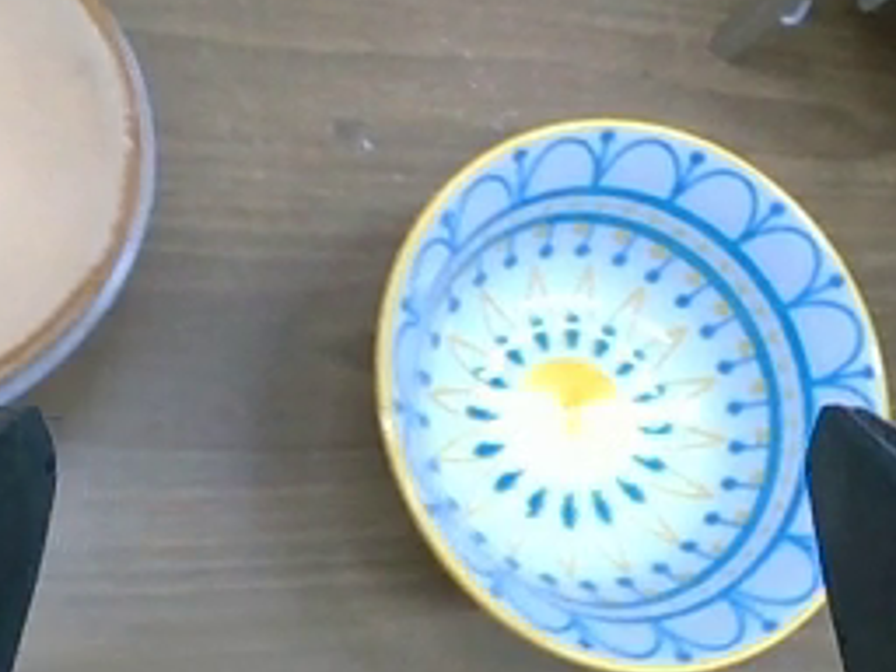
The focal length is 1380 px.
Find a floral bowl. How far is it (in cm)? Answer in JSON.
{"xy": [621, 330], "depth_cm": 34.6}
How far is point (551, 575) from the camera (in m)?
0.316
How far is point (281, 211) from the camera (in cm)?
34.0
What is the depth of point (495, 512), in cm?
32.3
